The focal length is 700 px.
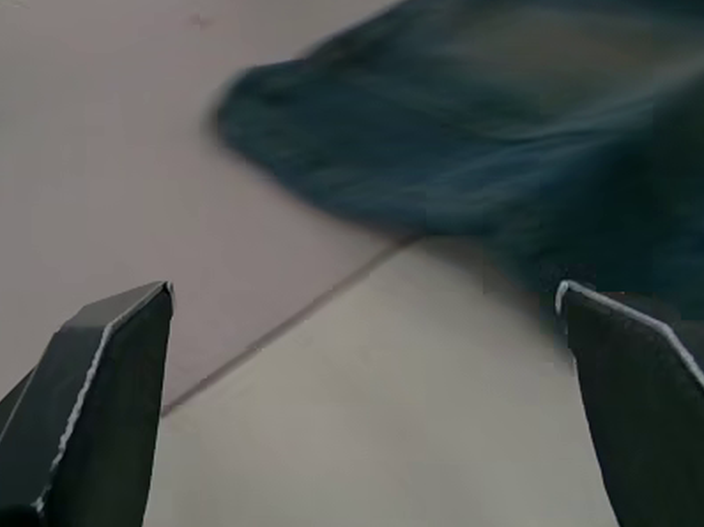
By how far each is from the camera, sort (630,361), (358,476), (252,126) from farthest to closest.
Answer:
(252,126), (358,476), (630,361)

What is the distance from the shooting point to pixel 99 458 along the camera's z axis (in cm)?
6.8

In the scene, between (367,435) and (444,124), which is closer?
(367,435)

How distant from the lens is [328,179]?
0.860ft

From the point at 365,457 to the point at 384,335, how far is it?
4.2 cm

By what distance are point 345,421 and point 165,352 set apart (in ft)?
0.33

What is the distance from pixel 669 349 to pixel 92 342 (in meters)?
0.06

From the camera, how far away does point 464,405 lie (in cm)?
18.6

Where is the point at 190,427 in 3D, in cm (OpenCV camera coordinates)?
(-4.5, 4.5, 19.0)

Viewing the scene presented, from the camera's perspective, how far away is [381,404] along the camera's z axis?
190 millimetres

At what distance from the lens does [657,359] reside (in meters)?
0.08

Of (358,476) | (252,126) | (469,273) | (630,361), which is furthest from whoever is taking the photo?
(252,126)

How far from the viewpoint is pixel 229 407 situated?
0.638 ft

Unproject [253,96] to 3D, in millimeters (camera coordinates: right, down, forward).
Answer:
(-45, -76, 313)

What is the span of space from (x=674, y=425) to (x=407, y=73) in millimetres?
262

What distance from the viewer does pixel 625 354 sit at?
0.278 ft

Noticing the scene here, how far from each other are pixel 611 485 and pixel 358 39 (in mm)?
290

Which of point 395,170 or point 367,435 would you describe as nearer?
point 367,435

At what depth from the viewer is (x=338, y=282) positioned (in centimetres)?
22.7

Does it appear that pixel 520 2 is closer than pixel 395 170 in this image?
No

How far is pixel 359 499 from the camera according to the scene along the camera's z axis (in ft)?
0.55

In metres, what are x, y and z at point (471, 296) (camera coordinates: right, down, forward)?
(0.036, 0.010, 0.215)

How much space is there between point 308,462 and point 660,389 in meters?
0.12
